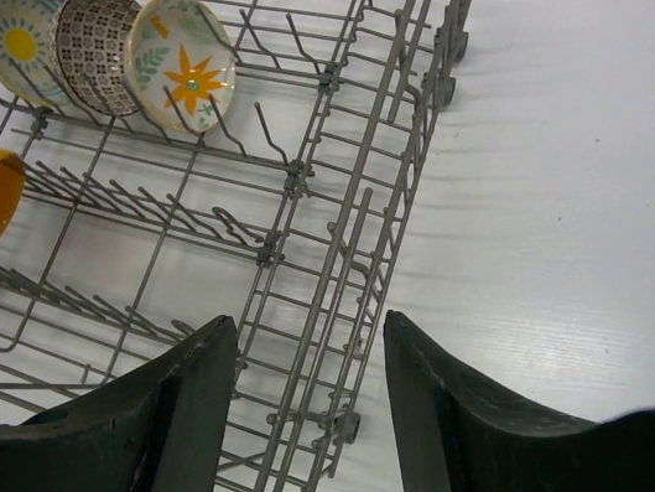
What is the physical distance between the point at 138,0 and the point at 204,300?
37.6 cm

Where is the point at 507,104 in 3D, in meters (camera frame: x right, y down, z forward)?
(0.176, -0.138, 0.481)

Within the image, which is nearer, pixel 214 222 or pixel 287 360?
pixel 287 360

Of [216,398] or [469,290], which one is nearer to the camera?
[216,398]

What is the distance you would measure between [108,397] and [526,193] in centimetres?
43.7

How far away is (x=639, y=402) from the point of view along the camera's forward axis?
0.39 m

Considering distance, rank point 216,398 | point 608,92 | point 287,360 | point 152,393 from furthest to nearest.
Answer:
1. point 608,92
2. point 287,360
3. point 216,398
4. point 152,393

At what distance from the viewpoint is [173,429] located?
3.39 inches

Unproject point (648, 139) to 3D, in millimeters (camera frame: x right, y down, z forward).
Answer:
(294, -98, 447)

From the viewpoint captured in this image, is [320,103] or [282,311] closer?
[282,311]

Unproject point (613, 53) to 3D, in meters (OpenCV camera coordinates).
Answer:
(0.277, -0.186, 0.475)

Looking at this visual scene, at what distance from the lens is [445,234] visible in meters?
0.46

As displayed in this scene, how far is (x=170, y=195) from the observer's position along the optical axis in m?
0.48

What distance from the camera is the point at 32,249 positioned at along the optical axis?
504 mm

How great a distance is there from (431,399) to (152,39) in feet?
1.55

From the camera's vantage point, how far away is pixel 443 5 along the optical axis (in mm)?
523

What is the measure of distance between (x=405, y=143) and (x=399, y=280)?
0.14 meters

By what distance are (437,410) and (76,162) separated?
54.1 cm

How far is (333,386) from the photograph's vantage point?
0.41 meters

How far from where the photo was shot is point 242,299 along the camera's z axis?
451 mm

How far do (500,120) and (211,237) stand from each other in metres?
0.30

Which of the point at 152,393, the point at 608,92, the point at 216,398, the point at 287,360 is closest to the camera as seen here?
the point at 152,393

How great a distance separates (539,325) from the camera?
0.42 metres
